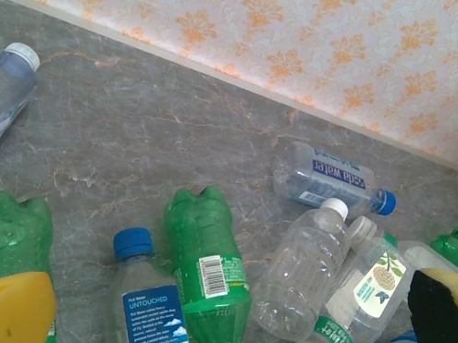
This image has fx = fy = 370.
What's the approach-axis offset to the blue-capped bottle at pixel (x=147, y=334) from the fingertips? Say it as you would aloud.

Ten centimetres

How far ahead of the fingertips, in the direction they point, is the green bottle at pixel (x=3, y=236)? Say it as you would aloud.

Twelve centimetres

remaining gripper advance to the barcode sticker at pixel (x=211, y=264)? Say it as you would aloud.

Fifteen centimetres

